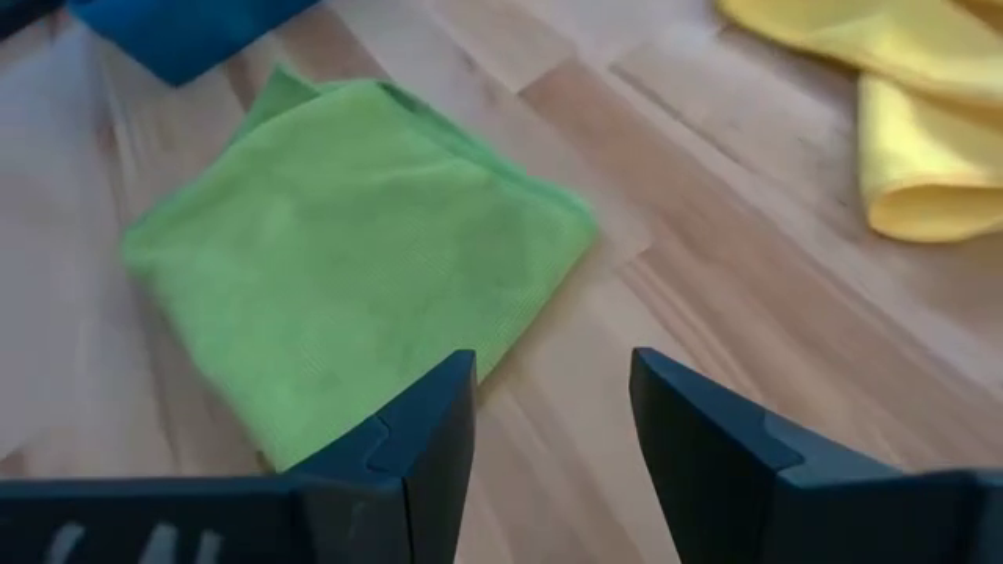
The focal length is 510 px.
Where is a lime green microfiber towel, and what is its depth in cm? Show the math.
Position in the image: (361, 251)
Opposite edges: (222, 393), (465, 133)
Size in pixels = sqrt((465 - 222)**2 + (393 - 133)**2) = 356 px
True size ~ 15.8 cm
Depth = focal length * true size / size in pixels = 510 * 15.8 / 356 = 22.6 cm
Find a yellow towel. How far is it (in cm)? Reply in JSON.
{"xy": [925, 44], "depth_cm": 19.9}
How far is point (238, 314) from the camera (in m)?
0.229
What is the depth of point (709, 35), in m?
0.250
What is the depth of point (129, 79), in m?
0.382
